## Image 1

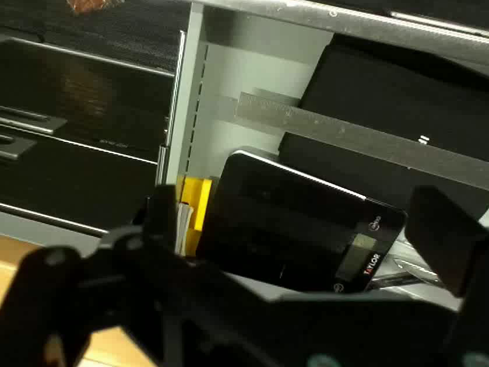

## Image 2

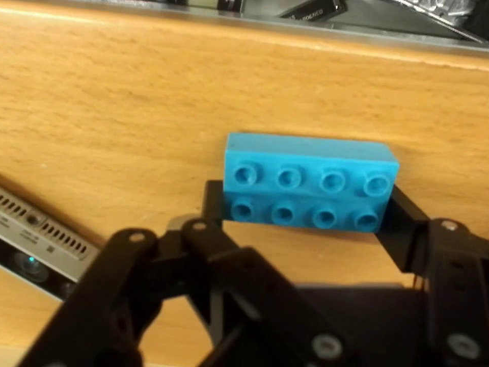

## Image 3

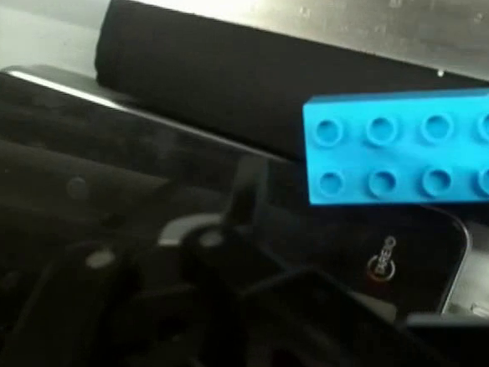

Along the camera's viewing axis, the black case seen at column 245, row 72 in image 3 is 0.229m out.
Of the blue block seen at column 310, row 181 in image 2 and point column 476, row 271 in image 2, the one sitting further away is the blue block seen at column 310, row 181 in image 2.
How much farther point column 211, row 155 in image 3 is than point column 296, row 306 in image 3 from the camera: 0.151m.
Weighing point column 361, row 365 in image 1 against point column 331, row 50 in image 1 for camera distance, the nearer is point column 361, row 365 in image 1.
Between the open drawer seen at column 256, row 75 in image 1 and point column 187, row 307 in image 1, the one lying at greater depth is the open drawer seen at column 256, row 75 in image 1.
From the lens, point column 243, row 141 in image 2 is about 0.156m away.
